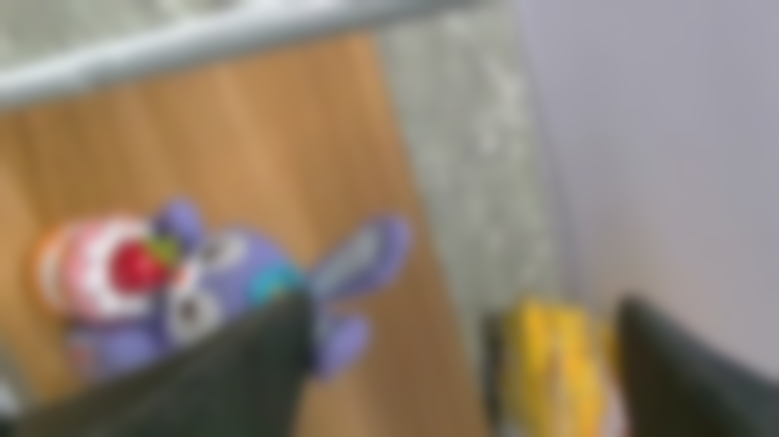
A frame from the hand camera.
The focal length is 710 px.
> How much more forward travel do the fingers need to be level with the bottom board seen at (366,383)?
About 5 centimeters
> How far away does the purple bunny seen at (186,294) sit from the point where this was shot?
About 16 centimeters
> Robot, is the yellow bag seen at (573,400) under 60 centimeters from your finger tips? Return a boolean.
True
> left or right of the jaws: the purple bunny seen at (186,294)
Left
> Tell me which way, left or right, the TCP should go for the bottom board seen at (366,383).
Left
